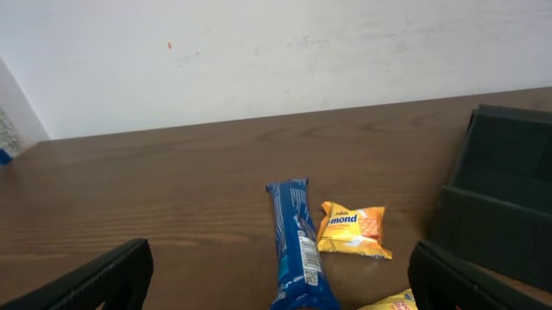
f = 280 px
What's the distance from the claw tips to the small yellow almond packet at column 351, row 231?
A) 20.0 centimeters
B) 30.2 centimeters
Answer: A) 20.0 centimeters
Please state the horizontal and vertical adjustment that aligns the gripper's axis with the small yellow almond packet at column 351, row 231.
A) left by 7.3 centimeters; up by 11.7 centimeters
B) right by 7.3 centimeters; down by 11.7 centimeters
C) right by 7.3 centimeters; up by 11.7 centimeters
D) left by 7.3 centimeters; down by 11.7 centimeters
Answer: B) right by 7.3 centimeters; down by 11.7 centimeters
